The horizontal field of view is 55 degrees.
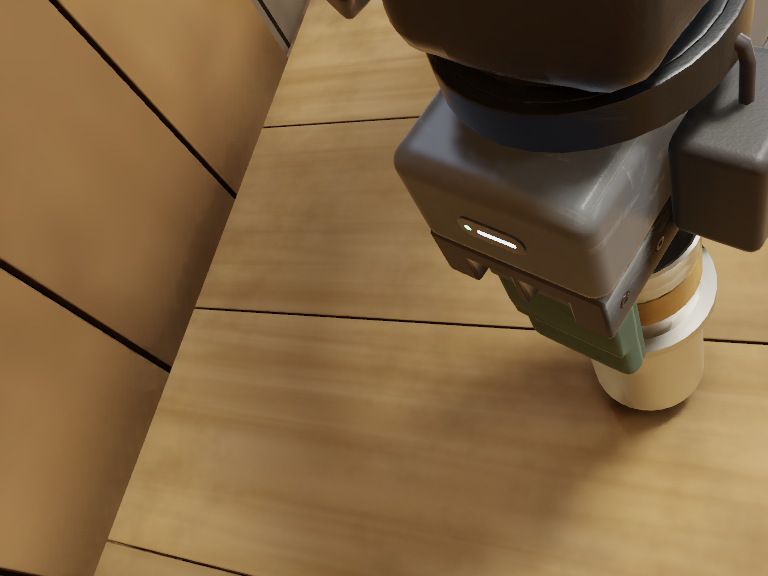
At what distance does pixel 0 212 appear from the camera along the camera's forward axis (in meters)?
0.37

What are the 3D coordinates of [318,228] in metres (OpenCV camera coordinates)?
(-0.041, -0.037, 0.457)

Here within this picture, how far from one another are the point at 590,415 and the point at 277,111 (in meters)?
0.31

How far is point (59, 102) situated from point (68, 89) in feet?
0.03

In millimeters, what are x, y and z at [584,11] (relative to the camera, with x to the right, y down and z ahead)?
(34, -46, 123)

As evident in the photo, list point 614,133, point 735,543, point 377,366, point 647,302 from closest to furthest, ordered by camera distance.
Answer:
point 614,133 < point 647,302 < point 735,543 < point 377,366

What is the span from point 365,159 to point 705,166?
12.92 inches

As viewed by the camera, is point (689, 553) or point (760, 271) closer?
point (689, 553)

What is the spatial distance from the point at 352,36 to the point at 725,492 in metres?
0.39

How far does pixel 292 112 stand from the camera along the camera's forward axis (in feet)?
1.70

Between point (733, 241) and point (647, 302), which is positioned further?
point (647, 302)

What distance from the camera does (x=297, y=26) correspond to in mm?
1287

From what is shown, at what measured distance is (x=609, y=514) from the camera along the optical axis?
0.32 meters

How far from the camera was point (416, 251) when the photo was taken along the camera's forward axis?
42.0 centimetres

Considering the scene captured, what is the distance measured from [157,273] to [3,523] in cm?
17.0

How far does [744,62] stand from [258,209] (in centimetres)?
37.2

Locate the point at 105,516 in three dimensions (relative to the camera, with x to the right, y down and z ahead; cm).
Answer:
(-16.9, 13.8, 44.3)

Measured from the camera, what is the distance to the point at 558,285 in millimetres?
178

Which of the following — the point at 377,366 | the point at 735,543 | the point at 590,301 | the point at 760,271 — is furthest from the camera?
the point at 377,366

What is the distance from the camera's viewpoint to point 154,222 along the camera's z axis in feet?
1.55

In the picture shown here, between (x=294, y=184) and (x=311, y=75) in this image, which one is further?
(x=311, y=75)

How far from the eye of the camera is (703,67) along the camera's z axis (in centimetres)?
14.0

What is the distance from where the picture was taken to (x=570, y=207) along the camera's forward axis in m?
0.15
